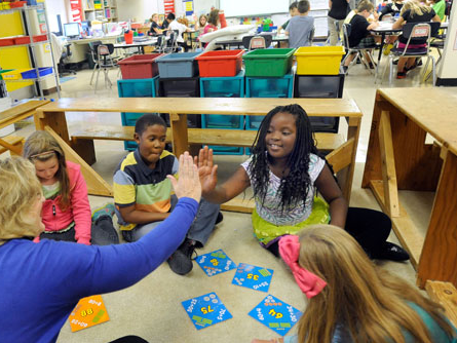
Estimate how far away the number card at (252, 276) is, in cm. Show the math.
Edges: (234, 273), (271, 282)
Physical size ≈ 20.5 cm
Size in pixels = √((271 − 234)² + (282 − 273)²) = 38 px
Focal length ≈ 390 px
Distance = focal length × physical size ÷ size in pixels = 390 × 20.5 ÷ 38 = 210.4 cm
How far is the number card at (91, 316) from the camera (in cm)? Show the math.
Edges: (68, 320), (106, 308)
Physical size ≈ 19.7 cm
Size in pixels = √((106 − 68)² + (320 − 308)²) = 40 px
Distance = focal length × physical size ÷ size in pixels = 390 × 19.7 ÷ 40 = 192.1 cm
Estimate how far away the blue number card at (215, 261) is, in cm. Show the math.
Edges: (194, 259), (236, 267)
Physical size ≈ 25.1 cm
Size in pixels = √((236 − 194)² + (267 − 259)²) = 43 px
Distance = focal length × physical size ÷ size in pixels = 390 × 25.1 ÷ 43 = 227.7 cm
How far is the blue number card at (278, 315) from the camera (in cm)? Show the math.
Edges: (257, 304), (293, 326)
Physical size ≈ 20.4 cm
Size in pixels = √((293 − 257)² + (326 − 304)²) = 42 px
Distance = focal length × physical size ÷ size in pixels = 390 × 20.4 ÷ 42 = 189.4 cm
